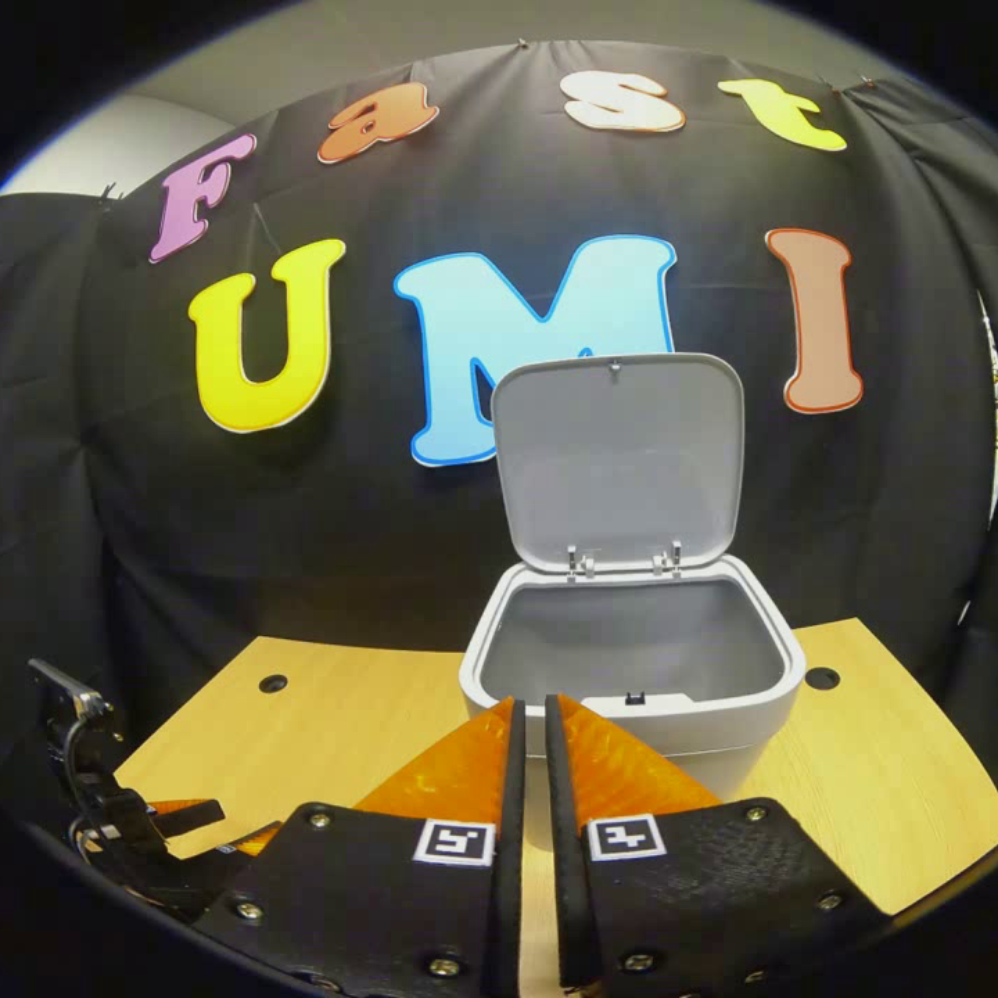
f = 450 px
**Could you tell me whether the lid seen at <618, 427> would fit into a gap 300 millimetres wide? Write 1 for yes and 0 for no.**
1

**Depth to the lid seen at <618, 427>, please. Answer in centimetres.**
31.8

